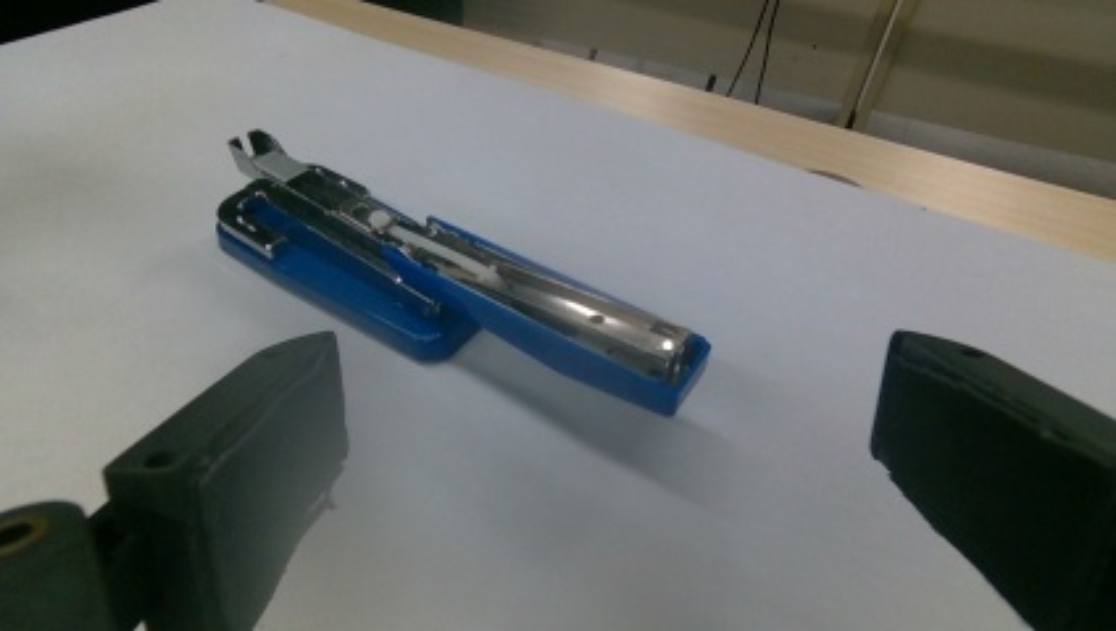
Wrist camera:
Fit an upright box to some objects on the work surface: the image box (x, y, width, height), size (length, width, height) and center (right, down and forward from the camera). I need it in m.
- blue stapler: [218, 131, 493, 284], [0.206, 0.040, 0.040], [-0.051, -0.012, 0.202] m

